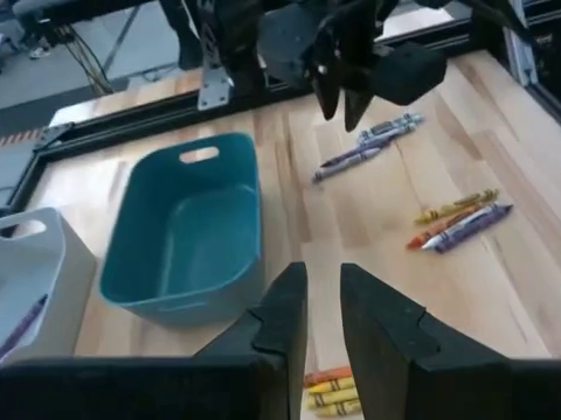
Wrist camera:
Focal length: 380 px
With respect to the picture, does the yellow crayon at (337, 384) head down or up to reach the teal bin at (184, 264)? up
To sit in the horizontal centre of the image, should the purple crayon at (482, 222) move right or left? left
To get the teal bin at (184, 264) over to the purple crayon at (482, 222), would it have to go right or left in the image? right
